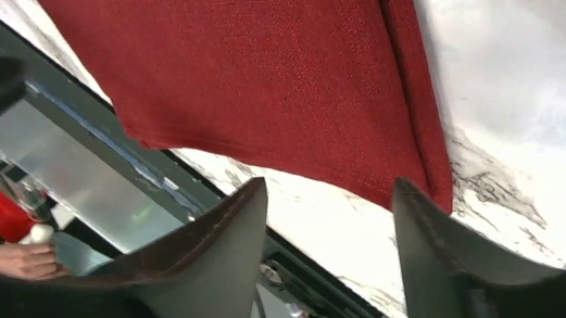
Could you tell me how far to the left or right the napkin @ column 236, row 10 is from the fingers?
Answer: About 4.1cm left.
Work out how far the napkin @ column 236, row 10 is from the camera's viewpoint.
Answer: The napkin @ column 236, row 10 sits about 18.5cm away.
